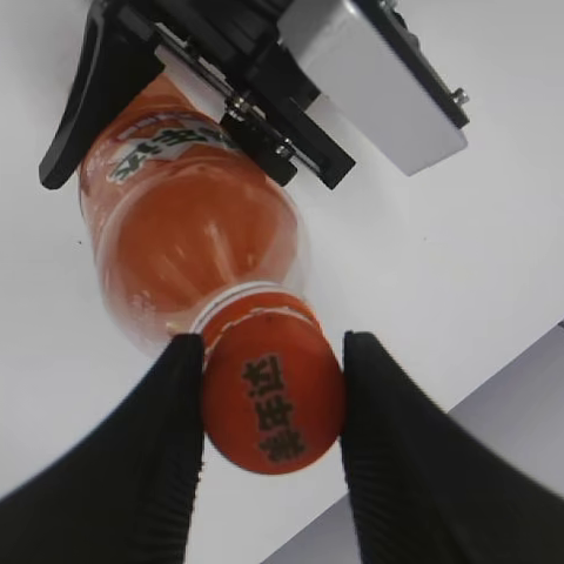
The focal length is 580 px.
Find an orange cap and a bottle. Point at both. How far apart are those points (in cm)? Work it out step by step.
Orange cap: at (274, 398), depth ~ 10.8 cm
Bottle: at (199, 237), depth ~ 13.9 cm
Difference across the image ~ 3.6 cm
Depth difference = 13.9 - 10.8 = 3.1 cm
Distance = sqrt(difference across the image**2 + depth difference**2) = sqrt(3.6**2 + 3.1**2) = 4.8 cm
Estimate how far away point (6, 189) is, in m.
0.307
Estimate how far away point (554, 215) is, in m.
0.449
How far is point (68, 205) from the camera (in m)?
0.321
